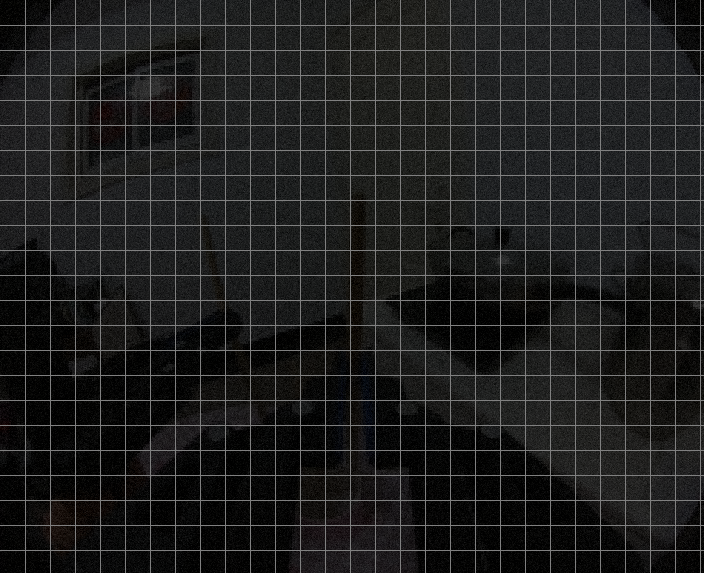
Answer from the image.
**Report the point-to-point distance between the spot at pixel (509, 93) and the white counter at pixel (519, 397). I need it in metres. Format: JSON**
{"answer_m": 0.775}

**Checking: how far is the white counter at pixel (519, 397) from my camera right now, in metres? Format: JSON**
{"answer_m": 0.339}

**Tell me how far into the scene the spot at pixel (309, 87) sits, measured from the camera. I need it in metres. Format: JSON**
{"answer_m": 1.316}

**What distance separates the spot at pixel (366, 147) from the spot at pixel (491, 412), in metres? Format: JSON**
{"answer_m": 1.259}

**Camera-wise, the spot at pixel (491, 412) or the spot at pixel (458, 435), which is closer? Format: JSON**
{"answer": "spot at pixel (458, 435)"}

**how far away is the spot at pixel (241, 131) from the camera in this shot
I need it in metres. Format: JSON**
{"answer_m": 1.248}

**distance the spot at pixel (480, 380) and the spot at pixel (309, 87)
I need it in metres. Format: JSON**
{"answer_m": 1.712}

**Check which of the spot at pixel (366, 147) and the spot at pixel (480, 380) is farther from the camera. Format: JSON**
{"answer": "spot at pixel (366, 147)"}

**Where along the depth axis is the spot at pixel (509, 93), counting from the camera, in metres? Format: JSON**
{"answer_m": 0.531}

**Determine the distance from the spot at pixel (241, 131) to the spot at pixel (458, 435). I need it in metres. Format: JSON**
{"answer_m": 1.624}

